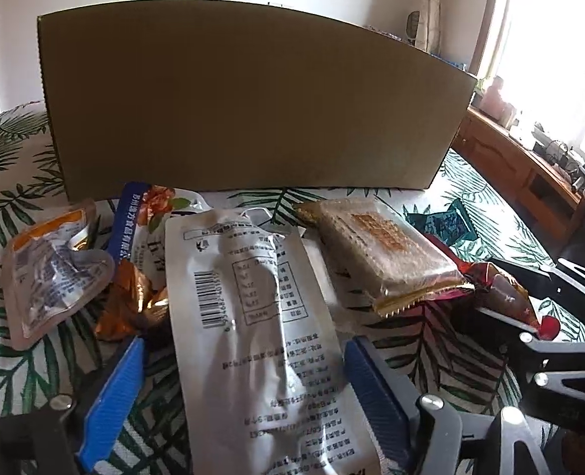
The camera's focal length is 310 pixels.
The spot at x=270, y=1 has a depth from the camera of 1513 mm.
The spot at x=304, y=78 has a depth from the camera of 157 mm.
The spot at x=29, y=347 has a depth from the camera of 88 mm.
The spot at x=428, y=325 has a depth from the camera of 156 mm.
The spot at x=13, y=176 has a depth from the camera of 163 mm.
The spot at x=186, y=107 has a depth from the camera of 146 mm.
